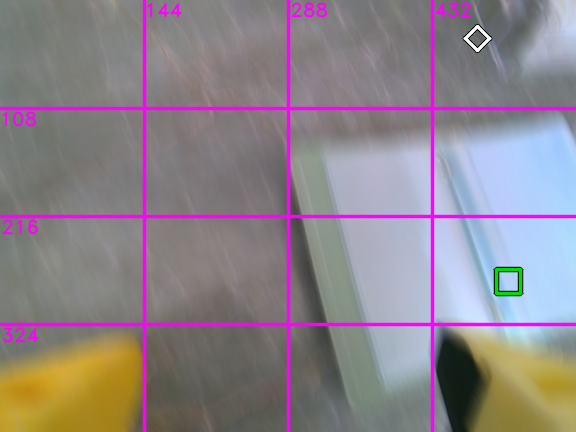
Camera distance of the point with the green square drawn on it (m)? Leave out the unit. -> 0.160
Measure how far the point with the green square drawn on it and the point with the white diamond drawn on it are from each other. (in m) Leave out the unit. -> 0.141
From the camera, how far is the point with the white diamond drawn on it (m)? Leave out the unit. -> 0.204
